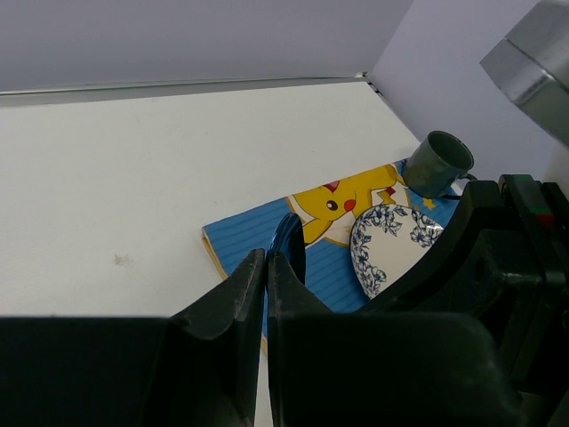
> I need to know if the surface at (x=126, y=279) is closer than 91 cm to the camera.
yep
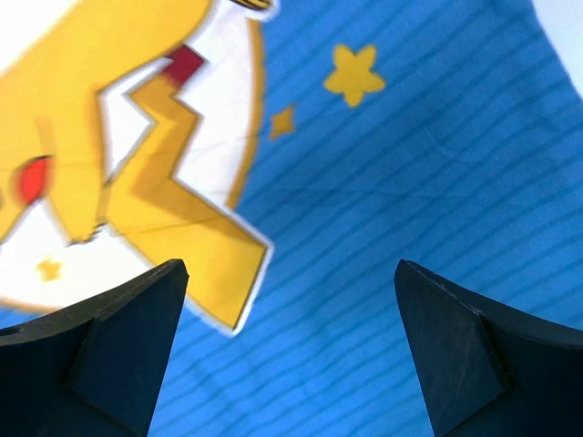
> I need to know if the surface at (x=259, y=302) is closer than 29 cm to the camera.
yep
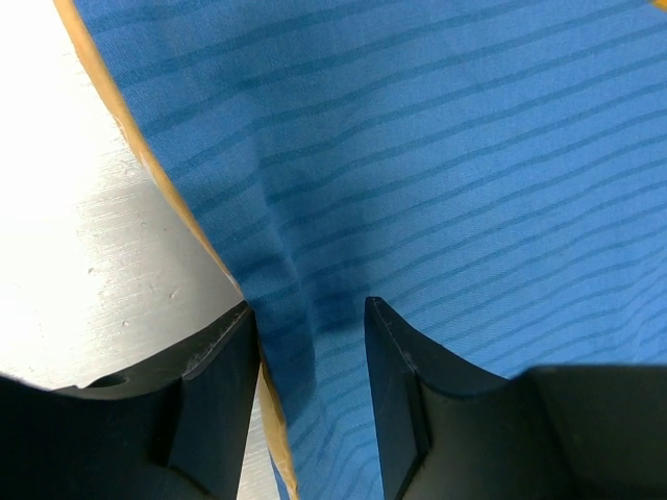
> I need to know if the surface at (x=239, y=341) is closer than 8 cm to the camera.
nope
